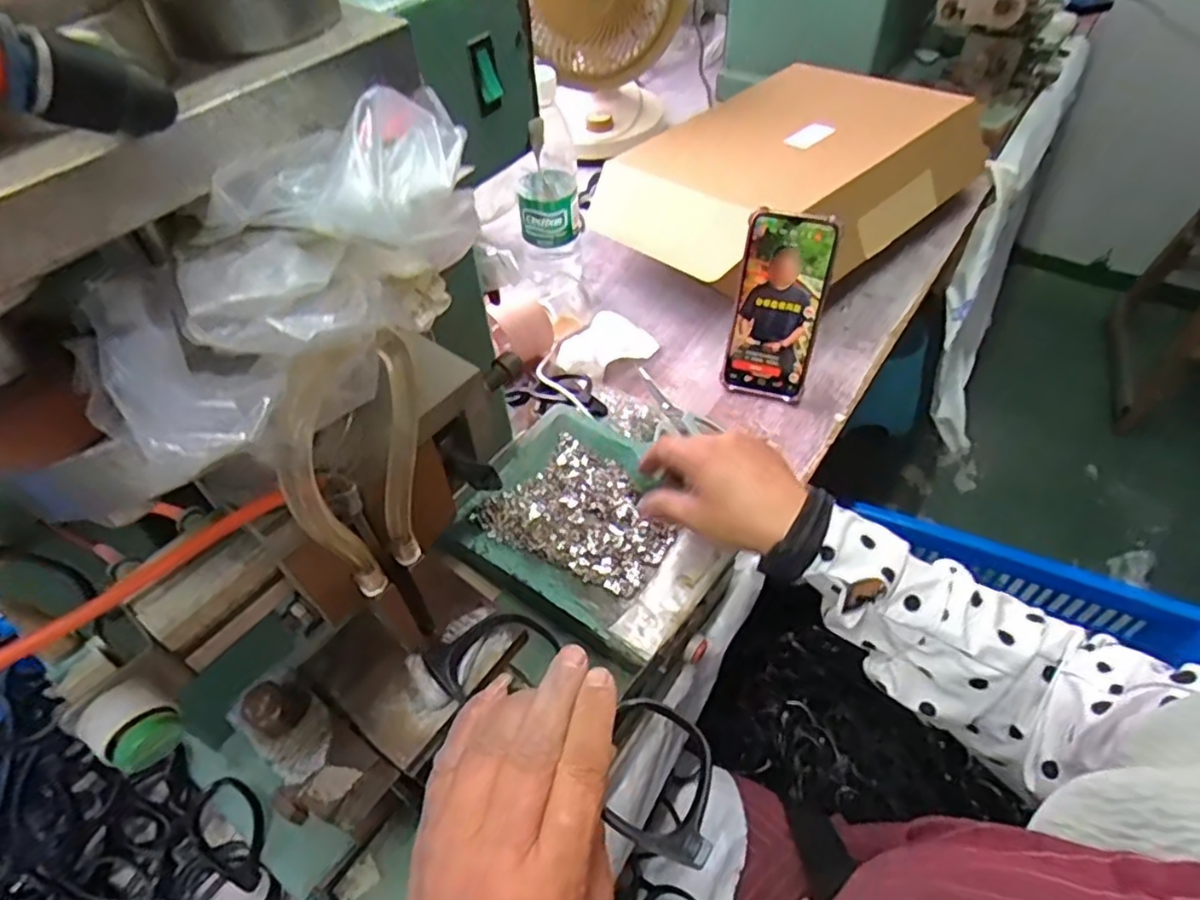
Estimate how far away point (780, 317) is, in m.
0.61
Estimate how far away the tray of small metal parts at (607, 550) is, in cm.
49.1
